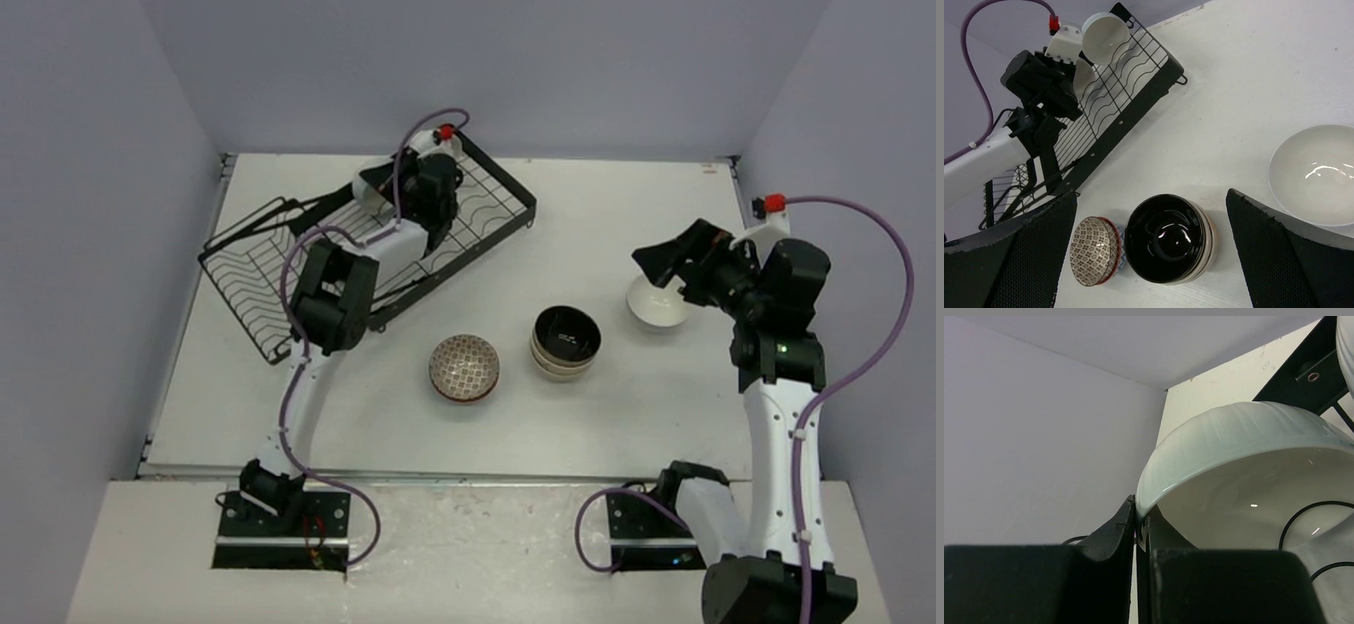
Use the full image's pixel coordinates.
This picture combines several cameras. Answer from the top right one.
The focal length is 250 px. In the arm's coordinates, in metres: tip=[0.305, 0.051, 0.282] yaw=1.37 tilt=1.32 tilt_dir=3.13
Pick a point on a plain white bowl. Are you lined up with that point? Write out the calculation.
Plain white bowl: pixel (1322, 173)
Where the gripper would land if it went straight down: (1267, 227)
Error right in the picture ~ 0.079 m
Error up in the picture ~ 0.063 m
Picture right, in the arm's axes = (cos(yaw), sin(yaw)) = (cos(1.37), sin(1.37)) = (0.199, 0.980)
Picture up, in the arm's axes = (-sin(yaw), cos(yaw)) = (-0.980, 0.199)
Move = error right * picture right + error up * picture up = 0.079 * (0.199, 0.980) + 0.063 * (-0.980, 0.199) = (-0.046, 0.090) m
Goal = tip + move = (0.305, 0.051) + (-0.046, 0.090) = (0.259, 0.141) m
Distance to move = sqrt((-0.046)**2 + 0.090**2) = 0.101 m
Lined up (within 0.02 m)? 0.101 >= 0.02, so no
